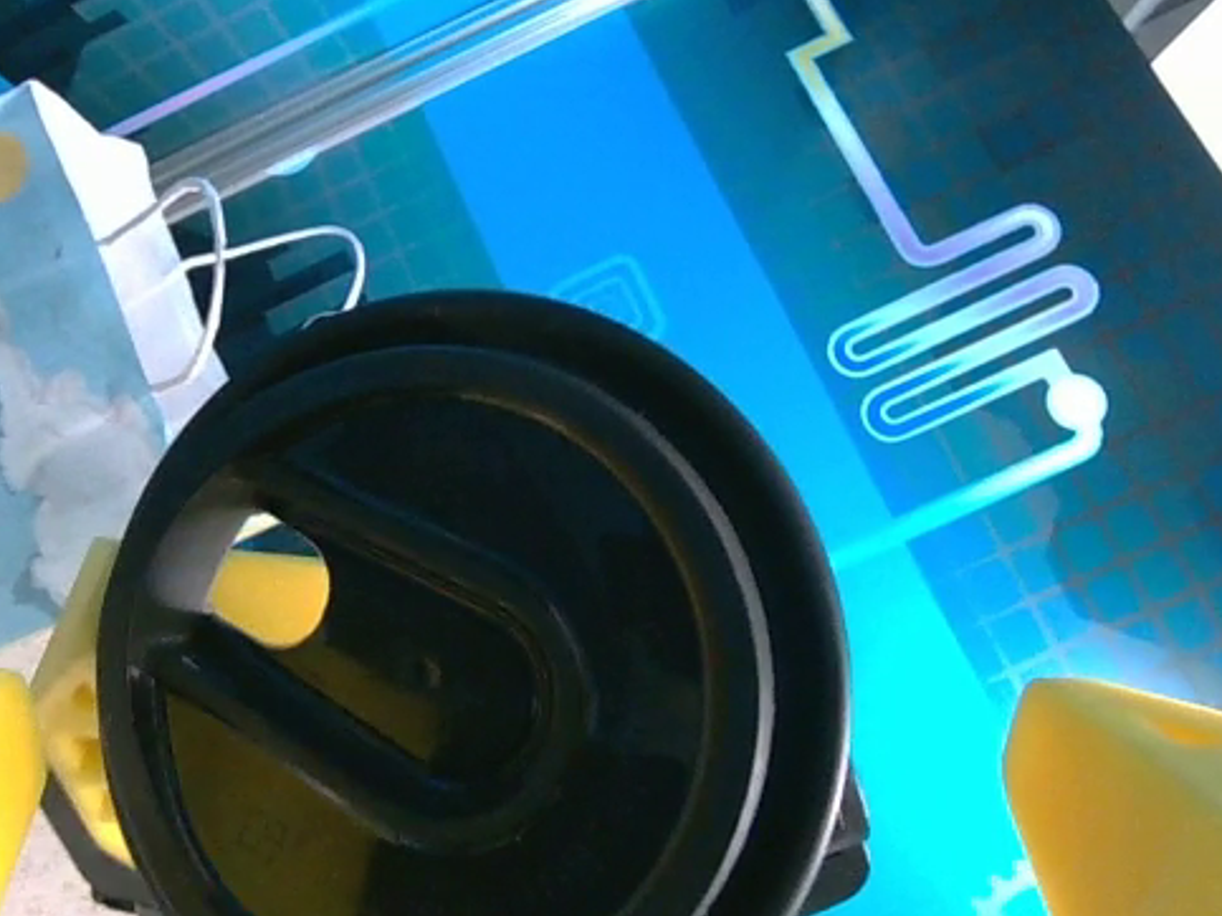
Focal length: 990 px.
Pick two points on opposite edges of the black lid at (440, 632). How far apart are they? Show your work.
Physical size: about 8.3 cm
Opposite edges: (102, 632), (838, 632)
Size in pixels = 838 - 102 = 736 px
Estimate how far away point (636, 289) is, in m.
0.786
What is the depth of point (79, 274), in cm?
39.3
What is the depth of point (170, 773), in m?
0.114
